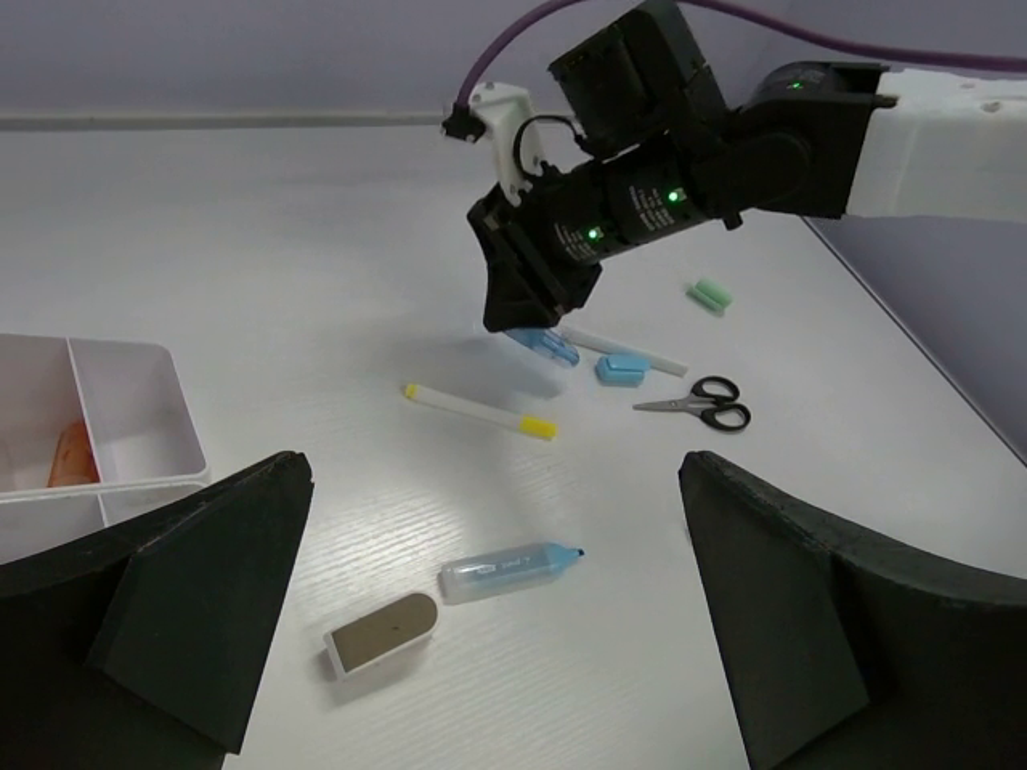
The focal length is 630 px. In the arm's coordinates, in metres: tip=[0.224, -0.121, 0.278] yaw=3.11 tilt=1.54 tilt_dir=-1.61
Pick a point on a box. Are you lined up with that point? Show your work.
Box: at (119, 385)
Going straight down, the gripper lands at: (367, 699)
Error right in the picture ≈ -0.173 m
Error up in the picture ≈ 0.153 m
Picture right, in the arm's axes = (cos(yaw), sin(yaw)) = (cos(3.11), sin(3.11)) = (-1.000, 0.032)
Picture up, in the arm's axes = (-sin(yaw), cos(yaw)) = (-0.032, -1.000)
Move = error right * picture right + error up * picture up = -0.173 * (-1.000, 0.032) + 0.153 * (-0.032, -1.000) = (0.168, -0.159) m
Target = tip + move = (0.224, -0.121) + (0.168, -0.159) = (0.392, -0.280) m
Distance to move = sqrt(0.168^2 + (-0.159)^2) = 0.231 m
Lined up (within 0.02 m)? 0.231 >= 0.02, so no
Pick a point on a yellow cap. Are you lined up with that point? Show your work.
Yellow cap: at (533, 425)
Going straight down, the gripper lands at: (367, 699)
Error right in the picture ≈ 0.102 m
Error up in the picture ≈ 0.204 m
Picture right, in the arm's axes = (cos(yaw), sin(yaw)) = (cos(3.11), sin(3.11)) = (-1.000, 0.032)
Picture up, in the arm's axes = (-sin(yaw), cos(yaw)) = (-0.032, -1.000)
Move = error right * picture right + error up * picture up = 0.102 * (-1.000, 0.032) + 0.204 * (-0.032, -1.000) = (-0.109, -0.201) m
Target = tip + move = (0.224, -0.121) + (-0.109, -0.201) = (0.115, -0.322) m
Distance to move = sqrt((-0.109)^2 + (-0.201)^2) = 0.229 m
Lined up (within 0.02 m)? 0.229 >= 0.02, so no
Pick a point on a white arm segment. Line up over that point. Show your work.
White arm segment: at (942, 153)
Going straight down, the gripper lands at: (367, 699)
Error right in the picture ≈ 0.199 m
Error up in the picture ≈ 0.179 m
Picture right, in the arm's axes = (cos(yaw), sin(yaw)) = (cos(3.11), sin(3.11)) = (-1.000, 0.032)
Picture up, in the arm's axes = (-sin(yaw), cos(yaw)) = (-0.032, -1.000)
Move = error right * picture right + error up * picture up = 0.199 * (-1.000, 0.032) + 0.179 * (-0.032, -1.000) = (-0.205, -0.173) m
Target = tip + move = (0.224, -0.121) + (-0.205, -0.173) = (0.019, -0.294) m
Distance to move = sqrt((-0.205)^2 + (-0.173)^2) = 0.268 m
Lined up already (within 0.02 m)? 0.268 >= 0.02, so no
